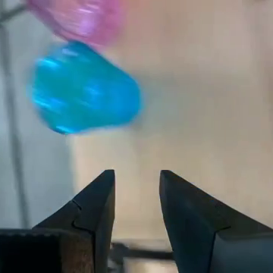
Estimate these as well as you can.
Input: The gripper needs to line up with the teal vase located at column 85, row 87; what side-to-side move does that take (centimetres)? Just the number. Positive means right.
Output: -3.4
Input: How far past the fingertips, in the pointing direction, is the teal vase located at column 85, row 87 (centimetres)? Just the number.
Output: 7.8
